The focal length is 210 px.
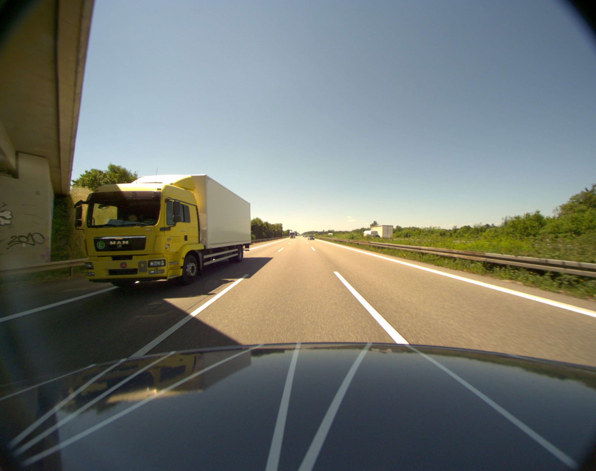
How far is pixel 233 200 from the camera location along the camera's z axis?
37.7 feet

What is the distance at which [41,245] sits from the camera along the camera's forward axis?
10737mm

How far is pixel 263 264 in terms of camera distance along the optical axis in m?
12.3

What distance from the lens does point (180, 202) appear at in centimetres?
675

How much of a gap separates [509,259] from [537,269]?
688 mm

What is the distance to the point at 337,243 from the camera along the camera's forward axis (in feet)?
110

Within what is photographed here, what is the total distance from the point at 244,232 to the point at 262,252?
6929mm

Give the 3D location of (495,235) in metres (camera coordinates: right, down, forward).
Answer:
(32.72, -0.33, 34.93)

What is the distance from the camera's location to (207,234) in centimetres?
823

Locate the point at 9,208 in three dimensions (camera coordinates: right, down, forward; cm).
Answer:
(-1322, -135, 954)

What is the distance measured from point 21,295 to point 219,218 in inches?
263

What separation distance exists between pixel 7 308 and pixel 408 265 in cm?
1377

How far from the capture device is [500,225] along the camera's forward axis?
3510 centimetres

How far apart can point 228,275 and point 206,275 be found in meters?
0.99

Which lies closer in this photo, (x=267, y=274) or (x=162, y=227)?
(x=162, y=227)

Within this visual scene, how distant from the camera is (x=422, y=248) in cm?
1105

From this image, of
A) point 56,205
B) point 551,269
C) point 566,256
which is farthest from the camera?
point 56,205

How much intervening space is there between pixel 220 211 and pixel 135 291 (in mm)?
4377

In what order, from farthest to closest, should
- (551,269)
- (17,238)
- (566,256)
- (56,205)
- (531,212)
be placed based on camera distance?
(531,212)
(56,205)
(17,238)
(566,256)
(551,269)

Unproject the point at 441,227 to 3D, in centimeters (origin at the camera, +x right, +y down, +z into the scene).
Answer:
(3529, -258, 5190)

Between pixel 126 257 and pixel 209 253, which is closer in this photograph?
pixel 126 257

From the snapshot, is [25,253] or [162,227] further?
[25,253]

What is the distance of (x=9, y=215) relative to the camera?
9542mm
